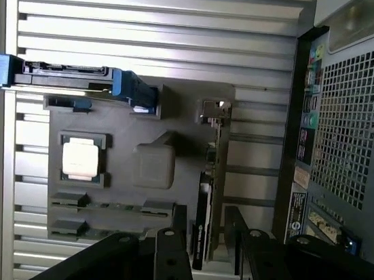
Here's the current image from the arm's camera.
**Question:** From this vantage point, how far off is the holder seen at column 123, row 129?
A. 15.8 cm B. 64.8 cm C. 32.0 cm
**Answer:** C

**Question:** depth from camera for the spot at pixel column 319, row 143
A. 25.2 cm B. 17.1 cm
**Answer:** A

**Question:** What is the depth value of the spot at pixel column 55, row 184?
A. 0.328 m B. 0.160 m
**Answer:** A

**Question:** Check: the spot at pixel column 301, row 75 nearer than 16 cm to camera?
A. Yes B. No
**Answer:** B

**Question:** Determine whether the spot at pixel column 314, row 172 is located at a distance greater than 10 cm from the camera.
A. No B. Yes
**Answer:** B

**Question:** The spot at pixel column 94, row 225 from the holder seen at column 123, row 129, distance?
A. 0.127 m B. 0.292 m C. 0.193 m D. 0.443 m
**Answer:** A

